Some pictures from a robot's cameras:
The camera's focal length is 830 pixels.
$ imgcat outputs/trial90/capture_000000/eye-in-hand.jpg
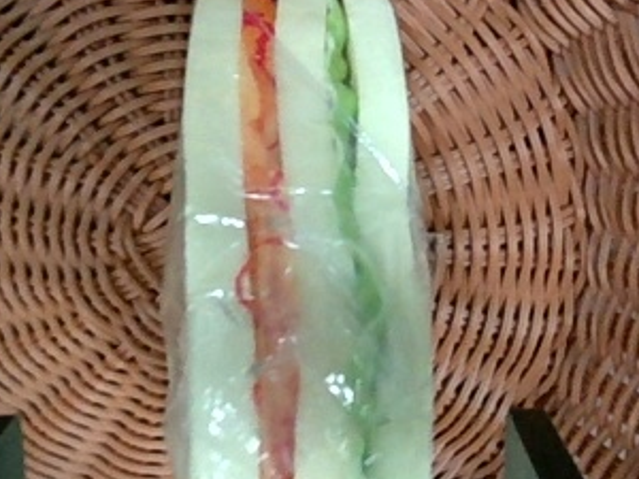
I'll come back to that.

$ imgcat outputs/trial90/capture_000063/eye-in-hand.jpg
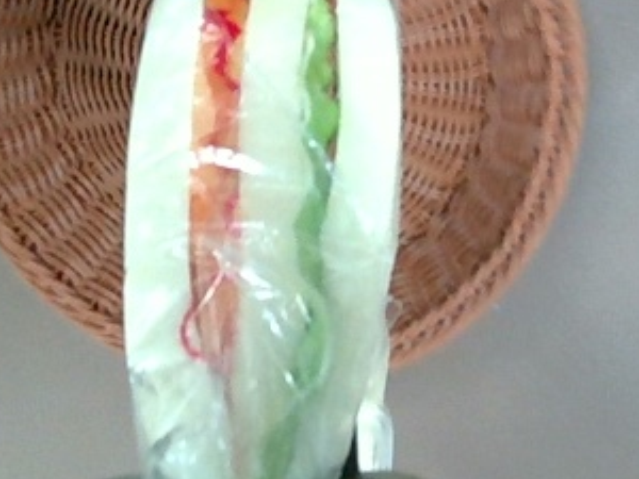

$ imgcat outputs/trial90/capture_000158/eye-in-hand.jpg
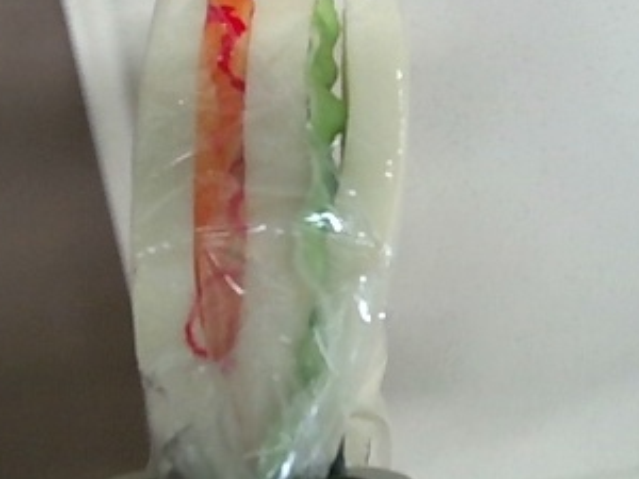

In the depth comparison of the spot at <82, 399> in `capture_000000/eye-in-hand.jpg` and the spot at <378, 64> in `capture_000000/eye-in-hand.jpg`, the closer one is the spot at <378, 64> in `capture_000000/eye-in-hand.jpg`.
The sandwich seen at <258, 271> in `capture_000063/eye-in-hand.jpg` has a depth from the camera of 0.13 meters.
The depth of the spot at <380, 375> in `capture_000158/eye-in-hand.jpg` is 0.15 meters.
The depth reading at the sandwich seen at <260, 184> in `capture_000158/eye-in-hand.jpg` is 0.14 meters.
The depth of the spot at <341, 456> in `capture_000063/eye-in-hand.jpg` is 0.13 meters.
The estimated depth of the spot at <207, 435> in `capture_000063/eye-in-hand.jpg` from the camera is 0.12 meters.
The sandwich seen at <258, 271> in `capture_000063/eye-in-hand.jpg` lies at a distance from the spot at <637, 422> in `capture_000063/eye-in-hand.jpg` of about 0.38 meters.
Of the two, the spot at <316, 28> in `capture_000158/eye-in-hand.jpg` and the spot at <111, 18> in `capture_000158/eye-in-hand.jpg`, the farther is the spot at <111, 18> in `capture_000158/eye-in-hand.jpg`.
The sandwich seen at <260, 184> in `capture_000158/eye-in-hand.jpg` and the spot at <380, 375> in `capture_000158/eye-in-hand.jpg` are 0.04 meters apart.
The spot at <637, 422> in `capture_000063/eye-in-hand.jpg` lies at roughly 0.45 meters from the camera.
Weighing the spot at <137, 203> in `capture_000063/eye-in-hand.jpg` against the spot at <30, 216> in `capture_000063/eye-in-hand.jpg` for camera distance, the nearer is the spot at <137, 203> in `capture_000063/eye-in-hand.jpg`.
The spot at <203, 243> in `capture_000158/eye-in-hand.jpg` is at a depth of 0.14 meters.
